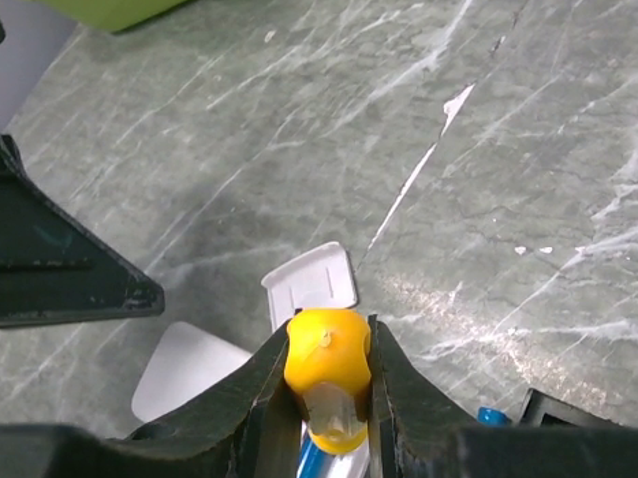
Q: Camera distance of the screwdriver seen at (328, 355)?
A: The screwdriver seen at (328, 355) lies at roughly 0.110 meters from the camera.
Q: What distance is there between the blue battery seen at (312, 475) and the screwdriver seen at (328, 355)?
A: The screwdriver seen at (328, 355) lies at a distance from the blue battery seen at (312, 475) of about 0.136 meters.
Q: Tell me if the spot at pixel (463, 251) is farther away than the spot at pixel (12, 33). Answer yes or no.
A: No.
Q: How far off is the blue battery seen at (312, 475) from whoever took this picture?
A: The distance between the lens and the blue battery seen at (312, 475) is 0.222 meters.
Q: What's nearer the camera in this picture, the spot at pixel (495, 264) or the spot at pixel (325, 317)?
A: Comparing the spot at pixel (495, 264) and the spot at pixel (325, 317), the smaller distance from the camera belongs to the spot at pixel (325, 317).
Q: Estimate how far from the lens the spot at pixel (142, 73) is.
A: Measured from the camera, the spot at pixel (142, 73) is 0.479 meters away.
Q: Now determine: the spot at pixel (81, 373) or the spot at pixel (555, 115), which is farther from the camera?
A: Of the spot at pixel (81, 373) and the spot at pixel (555, 115), the one sitting further away is the spot at pixel (81, 373).
